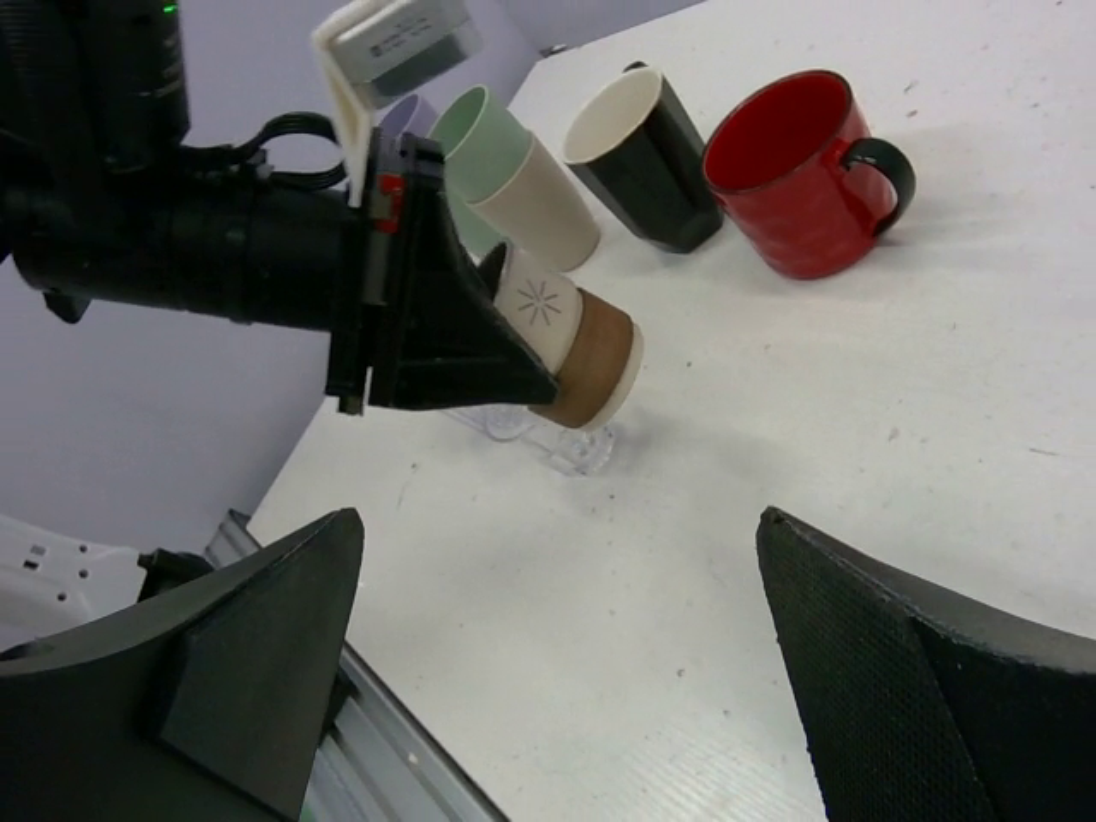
> If a divider were set up midway between the red mug near 797,170 and the beige cup near 538,209, which compartment would the beige cup near 538,209 end up in, from the camera's view: right or left?
left
> If a ripple spread out evenly in all directions from the camera, which object would it pass first, the beige cup near 538,209 or the red mug near 797,170?
the red mug
> Which statement about distance from the camera is true: the red mug near 797,170 is nearer or the beige cup near 538,209 is nearer?
the red mug is nearer
